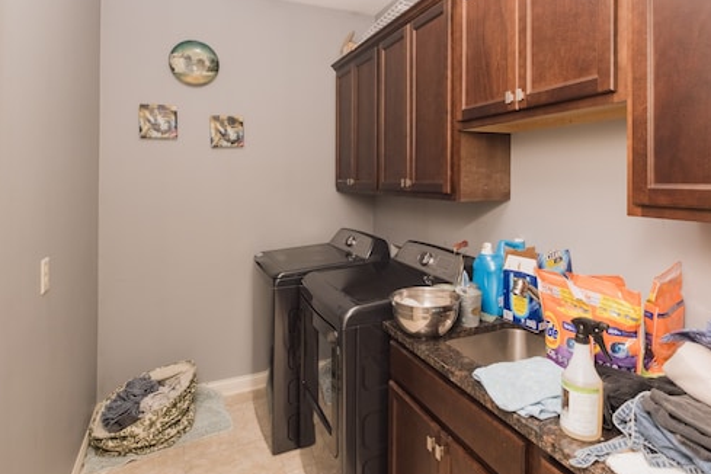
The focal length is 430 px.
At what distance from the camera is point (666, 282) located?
1145mm

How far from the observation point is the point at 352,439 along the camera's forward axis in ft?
5.49

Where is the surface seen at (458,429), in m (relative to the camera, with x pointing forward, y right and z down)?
(1.24, 0.31, 0.56)

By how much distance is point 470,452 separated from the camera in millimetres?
1206

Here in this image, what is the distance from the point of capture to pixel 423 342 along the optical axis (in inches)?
57.2

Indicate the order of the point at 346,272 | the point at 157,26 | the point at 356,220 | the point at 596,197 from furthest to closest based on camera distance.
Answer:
the point at 356,220 > the point at 157,26 > the point at 346,272 > the point at 596,197

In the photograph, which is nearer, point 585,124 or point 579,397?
point 579,397

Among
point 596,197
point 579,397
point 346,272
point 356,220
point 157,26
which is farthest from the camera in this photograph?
point 356,220

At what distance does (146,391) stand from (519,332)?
2250 mm

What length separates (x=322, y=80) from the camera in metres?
3.12

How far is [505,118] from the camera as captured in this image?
147 cm

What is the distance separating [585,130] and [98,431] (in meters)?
2.82

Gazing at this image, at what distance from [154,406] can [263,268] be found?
980 mm

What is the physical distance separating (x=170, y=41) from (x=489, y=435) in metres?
2.84

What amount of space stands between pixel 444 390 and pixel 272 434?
4.86ft

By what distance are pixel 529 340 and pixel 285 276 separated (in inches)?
51.8

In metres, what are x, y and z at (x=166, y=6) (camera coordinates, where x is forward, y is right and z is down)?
(2.75, -1.17, -1.44)

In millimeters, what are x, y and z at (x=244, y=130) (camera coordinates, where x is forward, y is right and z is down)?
(2974, -739, -731)

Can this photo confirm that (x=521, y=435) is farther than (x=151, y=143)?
No

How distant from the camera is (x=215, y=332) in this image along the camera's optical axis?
3048 millimetres

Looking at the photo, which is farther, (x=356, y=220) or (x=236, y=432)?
(x=356, y=220)

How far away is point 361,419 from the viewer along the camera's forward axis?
1675mm

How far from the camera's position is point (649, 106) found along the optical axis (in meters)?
0.96
